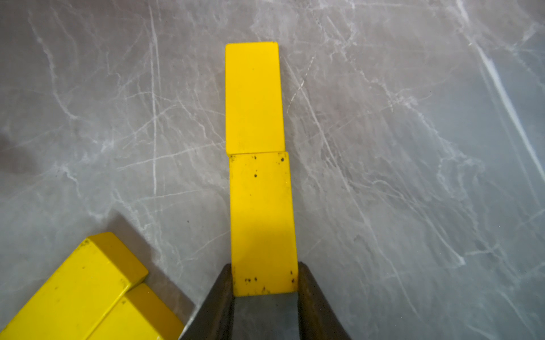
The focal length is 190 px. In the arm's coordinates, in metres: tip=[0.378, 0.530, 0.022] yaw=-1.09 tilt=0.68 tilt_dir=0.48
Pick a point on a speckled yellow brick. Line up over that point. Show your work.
Speckled yellow brick: at (261, 217)
Where the gripper would land: (267, 274)
Offset right in the image ≈ -0.002 m
Offset up in the image ≈ 0.026 m
Image right, in the arm's axes = (cos(yaw), sin(yaw)) = (cos(-1.09), sin(-1.09)) = (0.462, -0.887)
Image up, in the arm's axes = (-sin(yaw), cos(yaw)) = (0.887, 0.462)
Move = offset right · image right + offset up · image up = -0.002 · (0.462, -0.887) + 0.026 · (0.887, 0.462) = (0.022, 0.014) m
New position = tip + move = (0.378, 0.530) + (0.022, 0.014) = (0.400, 0.544) m
Distance to move = √(0.022² + 0.014²) = 0.026 m
Lined up to begin with (within 0.02 m)? 0.026 ≥ 0.02, so no
